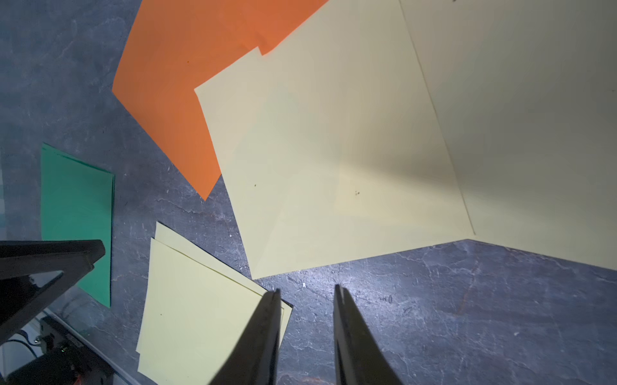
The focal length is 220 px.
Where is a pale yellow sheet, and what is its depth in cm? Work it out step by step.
Location: (294, 123)
Edge pixels: (294, 31), (363, 257)
Apparent span = √((363 − 294)² + (257 − 31)²) = 236 px
Actual span ≈ 18.4 cm
Distance from the camera = focal length × actual span ÷ apparent span = 220 × 18.4 ÷ 236 = 17.2 cm
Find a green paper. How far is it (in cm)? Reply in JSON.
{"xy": [76, 185], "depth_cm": 32.2}
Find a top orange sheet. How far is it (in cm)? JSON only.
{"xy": [189, 38], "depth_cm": 22.0}
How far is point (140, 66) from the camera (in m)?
0.250
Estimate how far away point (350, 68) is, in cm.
16.6
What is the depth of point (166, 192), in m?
0.254
